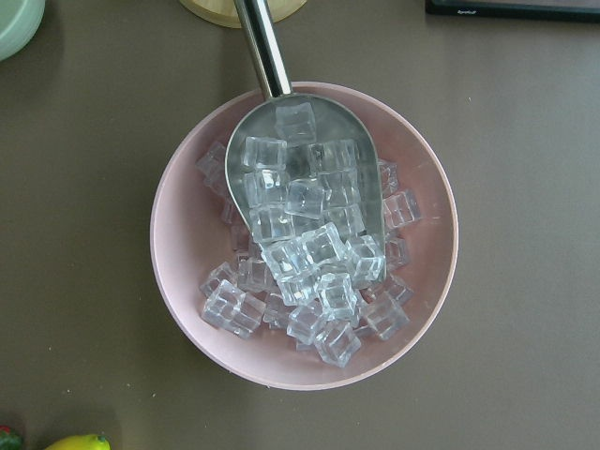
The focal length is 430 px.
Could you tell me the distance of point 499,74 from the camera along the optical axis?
384 millimetres

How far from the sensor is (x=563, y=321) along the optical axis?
0.382 m

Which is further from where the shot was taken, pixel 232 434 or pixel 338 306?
pixel 232 434

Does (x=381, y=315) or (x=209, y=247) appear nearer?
(x=381, y=315)

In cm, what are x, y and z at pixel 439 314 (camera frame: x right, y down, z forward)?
(12.1, 8.0, 38.0)

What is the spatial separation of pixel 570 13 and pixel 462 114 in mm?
125

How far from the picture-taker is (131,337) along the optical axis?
37.4 centimetres

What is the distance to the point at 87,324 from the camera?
373mm

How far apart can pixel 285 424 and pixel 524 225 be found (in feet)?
0.893

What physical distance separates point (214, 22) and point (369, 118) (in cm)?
18.0

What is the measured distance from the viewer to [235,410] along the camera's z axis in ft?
1.228

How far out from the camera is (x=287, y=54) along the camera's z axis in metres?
0.382

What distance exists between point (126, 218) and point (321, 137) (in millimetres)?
194

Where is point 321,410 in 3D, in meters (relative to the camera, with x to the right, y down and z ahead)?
(0.017, 0.162, 0.376)

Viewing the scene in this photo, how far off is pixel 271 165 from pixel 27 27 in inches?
9.00

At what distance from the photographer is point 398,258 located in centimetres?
33.6

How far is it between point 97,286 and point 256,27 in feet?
0.838

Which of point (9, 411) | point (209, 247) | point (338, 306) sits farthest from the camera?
point (9, 411)

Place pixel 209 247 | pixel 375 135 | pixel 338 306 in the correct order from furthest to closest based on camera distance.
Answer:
pixel 209 247, pixel 375 135, pixel 338 306

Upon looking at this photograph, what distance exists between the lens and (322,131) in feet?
0.936

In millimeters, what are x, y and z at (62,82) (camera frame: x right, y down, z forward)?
(-208, -123, 376)

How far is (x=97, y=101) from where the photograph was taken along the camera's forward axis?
37.7 centimetres

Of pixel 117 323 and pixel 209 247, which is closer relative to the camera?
pixel 209 247
